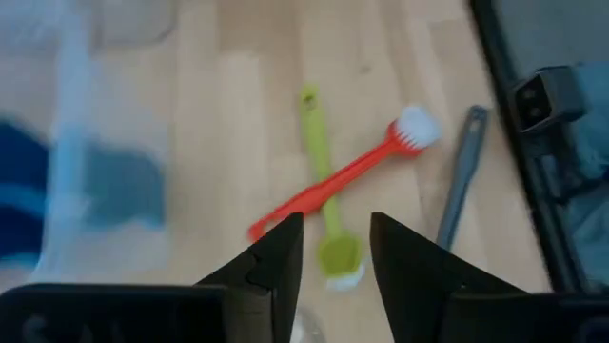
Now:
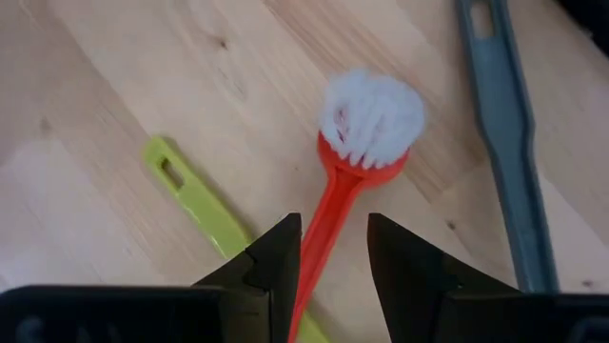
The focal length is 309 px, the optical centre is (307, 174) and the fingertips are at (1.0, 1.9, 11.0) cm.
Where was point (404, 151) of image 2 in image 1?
[422, 148]
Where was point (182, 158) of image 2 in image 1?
[319, 100]
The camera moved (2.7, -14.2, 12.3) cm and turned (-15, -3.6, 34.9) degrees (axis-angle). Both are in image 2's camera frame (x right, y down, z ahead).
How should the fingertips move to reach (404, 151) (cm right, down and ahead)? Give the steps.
Same point in image 1: (422, 148)
Lens distortion: small
With the camera's turn undone = (422, 148) rotated by (15, 3.6, -34.9) degrees = (389, -11)
Shift in y = -11 - 151 = -162 px
Pixels from centre = -11 - 174 = -185 px
Depth = (focal length × move down - pixels from centre × move ahead) / shift = (309 × (-14.2) - (-185) × 12.3) / (-162) = (-4387.8 - (-2275.5)) / (-162) = -2112.3 / (-162) = 13.0 cm
Right of the camera = (x - centre x) × depth / focal length = (404 - 307) × 13.0 / 309 = 4.1 cm
Down from the camera = (y - centre y) × depth / focal length = (151 - 174) × 13.0 / 309 = -1.0 cm
Offset = (right, down, depth) - fingertips = (4.1, -1.0, 13.0) - (1.0, 1.9, 11.0) = (3.1, -2.9, 2.0) cm
If I closed now, would that point be between the fingertips? no
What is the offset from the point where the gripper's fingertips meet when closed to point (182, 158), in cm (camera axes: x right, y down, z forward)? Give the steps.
Same point in image 1: (319, 100)
Lens distortion: small
With the camera's turn undone = (319, 100) rotated by (15, 3.6, -34.9) degrees = (265, 13)
Shift in y = 13 - 158 = -145 px
Pixels from centre = 13 - 174 = -161 px
Depth = (focal length × move down - pixels from centre × move ahead) / shift = (309 × (-14.2) - (-161) × 12.3) / (-145) = (-4387.8 - (-1980.3)) / (-145) = -2407.5 / (-145) = 16.6 cm
Right of the camera = (x - centre x) × depth / focal length = (182 - 307) × 16.6 / 309 = -6.7 cm
Down from the camera = (y - centre y) × depth / focal length = (158 - 174) × 16.6 / 309 = -0.9 cm
Offset = (right, down, depth) - fingertips = (-6.7, -0.9, 16.6) - (1.0, 1.9, 11.0) = (-7.7, -2.8, 5.6) cm
If I closed now, would that point be between the fingertips? no
